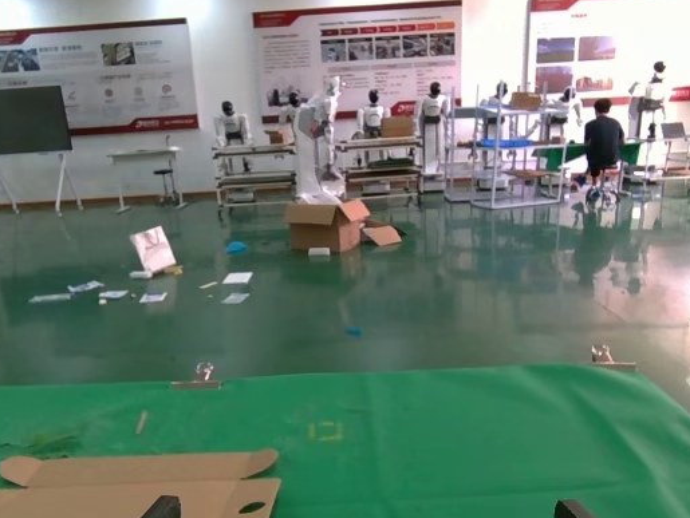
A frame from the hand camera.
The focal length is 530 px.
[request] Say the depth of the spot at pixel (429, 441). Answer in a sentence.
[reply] The camera sees the spot at pixel (429, 441) at a depth of 1.9 feet.
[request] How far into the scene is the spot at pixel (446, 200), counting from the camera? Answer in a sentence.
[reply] The distance from the camera to the spot at pixel (446, 200) comes out to 22.9 feet.
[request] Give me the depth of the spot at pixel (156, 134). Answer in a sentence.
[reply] The camera sees the spot at pixel (156, 134) at a depth of 23.5 feet.
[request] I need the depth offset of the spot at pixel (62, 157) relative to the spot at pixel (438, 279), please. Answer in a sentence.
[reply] Taking the spot at pixel (438, 279) as the reference, the spot at pixel (62, 157) is farther away by 10.1 feet.
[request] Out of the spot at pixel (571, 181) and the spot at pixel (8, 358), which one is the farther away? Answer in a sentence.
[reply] Given the spot at pixel (571, 181) and the spot at pixel (8, 358), the farther one from the lens is the spot at pixel (571, 181).
